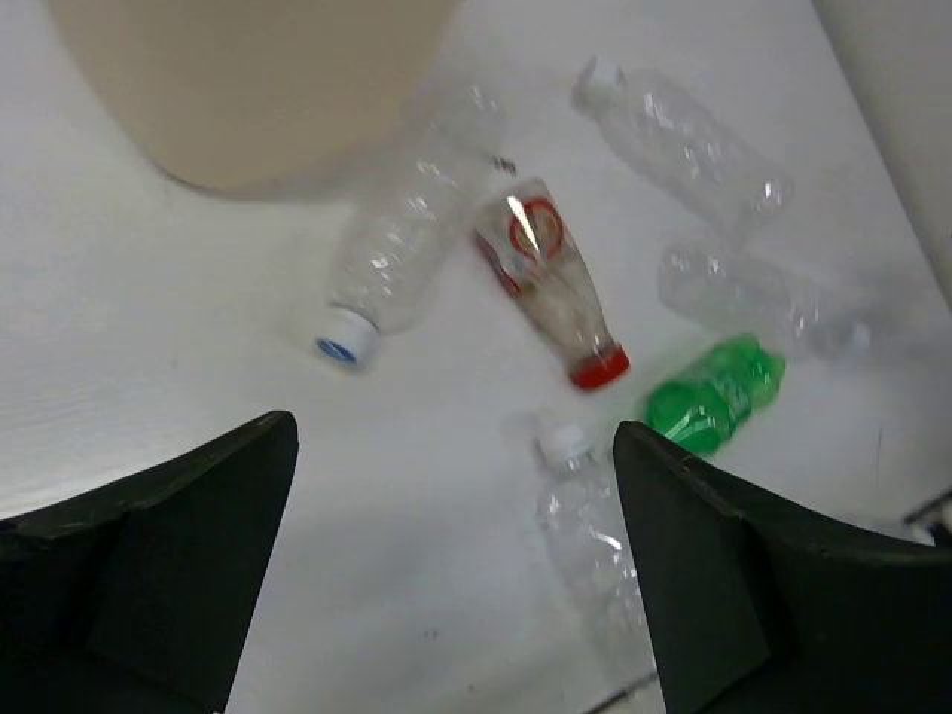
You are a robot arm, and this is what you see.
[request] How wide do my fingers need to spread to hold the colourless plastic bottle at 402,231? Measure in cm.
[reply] 6.6 centimetres.
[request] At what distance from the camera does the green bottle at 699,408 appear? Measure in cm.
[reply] 41.8 centimetres.
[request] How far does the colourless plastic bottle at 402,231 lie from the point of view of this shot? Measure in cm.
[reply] 40.3 centimetres.
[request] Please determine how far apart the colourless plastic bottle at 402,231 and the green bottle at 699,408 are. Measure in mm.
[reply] 245 millimetres.
